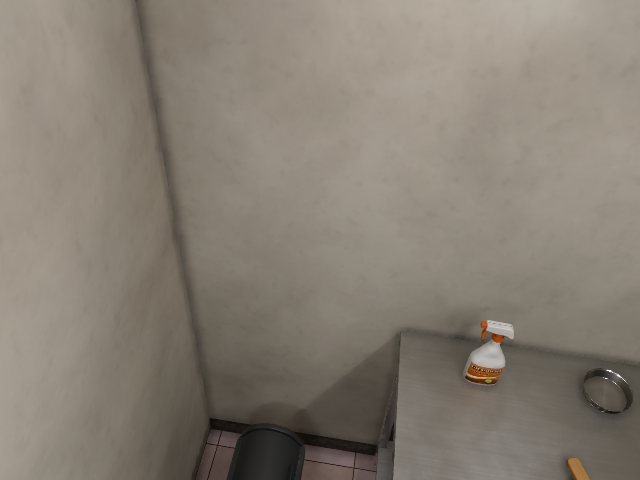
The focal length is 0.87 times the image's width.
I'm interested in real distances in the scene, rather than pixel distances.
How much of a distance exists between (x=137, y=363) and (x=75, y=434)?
32.5 centimetres

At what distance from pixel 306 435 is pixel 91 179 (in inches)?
66.55

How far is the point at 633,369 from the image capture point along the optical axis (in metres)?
1.81

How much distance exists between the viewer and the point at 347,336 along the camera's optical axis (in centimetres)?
194.6

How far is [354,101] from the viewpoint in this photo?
1.32m

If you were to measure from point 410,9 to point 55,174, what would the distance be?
76.7cm

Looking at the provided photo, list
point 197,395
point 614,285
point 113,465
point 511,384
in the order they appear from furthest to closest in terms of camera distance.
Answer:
point 197,395
point 511,384
point 614,285
point 113,465

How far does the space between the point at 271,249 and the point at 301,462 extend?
0.86 m

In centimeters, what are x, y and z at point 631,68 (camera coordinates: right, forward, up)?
(65.1, 117.4, 35.9)

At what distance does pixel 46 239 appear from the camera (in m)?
1.01

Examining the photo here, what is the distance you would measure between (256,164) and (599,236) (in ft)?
3.05

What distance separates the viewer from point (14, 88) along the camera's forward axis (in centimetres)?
86.7

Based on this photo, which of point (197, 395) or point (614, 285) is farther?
point (197, 395)

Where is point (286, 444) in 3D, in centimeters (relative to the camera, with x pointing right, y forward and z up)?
(-12.1, 202.3, -73.6)

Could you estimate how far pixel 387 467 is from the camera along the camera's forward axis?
2.25 m

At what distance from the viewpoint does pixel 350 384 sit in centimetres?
215.0

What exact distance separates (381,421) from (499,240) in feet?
3.57

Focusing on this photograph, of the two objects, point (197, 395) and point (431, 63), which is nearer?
point (431, 63)

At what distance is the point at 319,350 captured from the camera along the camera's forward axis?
2027mm

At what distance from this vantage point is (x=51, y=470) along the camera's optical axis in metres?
1.15

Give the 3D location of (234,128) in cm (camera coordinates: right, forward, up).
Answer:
(-21.7, 142.3, 28.2)

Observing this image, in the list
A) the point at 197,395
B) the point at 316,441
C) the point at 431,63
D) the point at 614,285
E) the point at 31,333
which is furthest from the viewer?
the point at 316,441
